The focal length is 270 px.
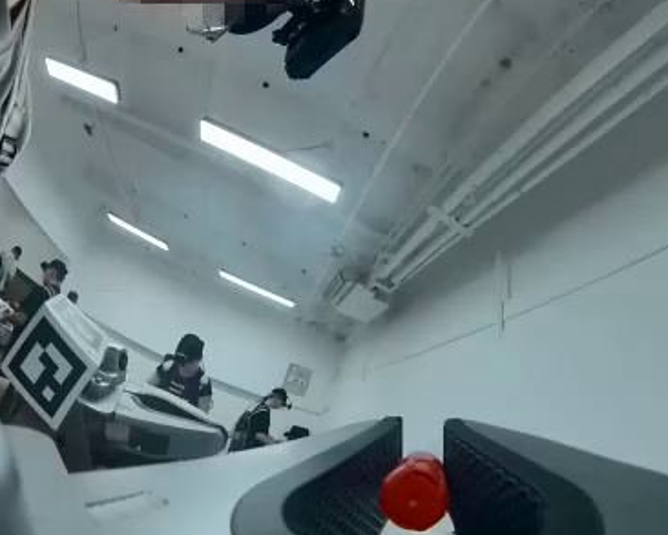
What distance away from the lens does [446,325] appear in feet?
6.814

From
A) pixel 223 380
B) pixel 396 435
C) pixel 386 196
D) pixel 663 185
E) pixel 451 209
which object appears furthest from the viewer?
pixel 223 380

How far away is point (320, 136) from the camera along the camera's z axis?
100.94 inches

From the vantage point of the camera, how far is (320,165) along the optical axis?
2.812 metres

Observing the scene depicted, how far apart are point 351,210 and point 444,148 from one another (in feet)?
3.981

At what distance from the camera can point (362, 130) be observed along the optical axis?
7.769 ft

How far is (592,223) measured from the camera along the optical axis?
102.5 cm

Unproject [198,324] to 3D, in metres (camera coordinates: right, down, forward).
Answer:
(-2.365, 0.916, 4.813)

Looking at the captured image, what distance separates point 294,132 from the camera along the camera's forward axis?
8.652 ft

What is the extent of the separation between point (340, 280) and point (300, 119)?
170.2 centimetres

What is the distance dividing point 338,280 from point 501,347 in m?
2.122

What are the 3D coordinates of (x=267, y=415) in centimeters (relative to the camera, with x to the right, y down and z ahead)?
(-72.1, 141.4, 261.1)

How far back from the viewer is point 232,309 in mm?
5056

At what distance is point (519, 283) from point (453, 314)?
0.703 metres

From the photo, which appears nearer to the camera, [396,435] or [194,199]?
[396,435]

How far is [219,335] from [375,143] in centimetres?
402.2

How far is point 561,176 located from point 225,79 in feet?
9.790

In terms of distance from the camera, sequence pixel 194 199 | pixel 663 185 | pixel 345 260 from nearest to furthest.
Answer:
pixel 663 185, pixel 345 260, pixel 194 199

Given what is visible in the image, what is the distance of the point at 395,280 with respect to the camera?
2567 mm

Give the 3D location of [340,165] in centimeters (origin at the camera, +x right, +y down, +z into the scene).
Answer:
(3.1, -100.6, 273.2)

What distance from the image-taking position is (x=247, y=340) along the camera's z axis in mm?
4901

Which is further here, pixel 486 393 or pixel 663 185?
pixel 486 393

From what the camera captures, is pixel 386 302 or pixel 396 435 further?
pixel 386 302
